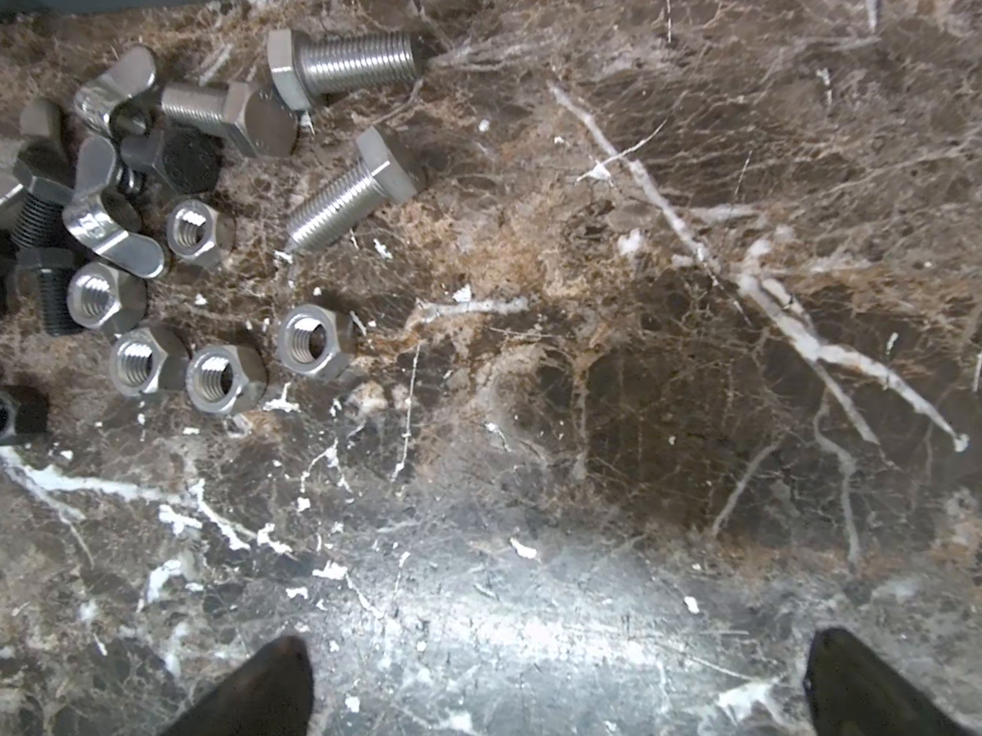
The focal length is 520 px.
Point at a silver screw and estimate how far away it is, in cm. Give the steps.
Position in the image: (385, 175)
Opposite edges: (287, 243), (408, 149)
Apparent span = sqrt((408 - 287)^2 + (243 - 149)^2) = 153 px
Physical span: about 5.5 cm
Depth = focal length * physical span / apparent span = 520 * 5.5 / 153 = 18.7 cm
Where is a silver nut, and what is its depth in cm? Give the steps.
Position in the image: (226, 371)
Opposite edges: (186, 379), (266, 379)
Apparent span = 266 - 186 = 80 px
Physical span: about 2.9 cm
Depth = focal length * physical span / apparent span = 520 * 2.9 / 80 = 18.9 cm
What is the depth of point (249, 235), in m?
0.21
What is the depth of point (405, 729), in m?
0.18
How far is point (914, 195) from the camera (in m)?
0.16
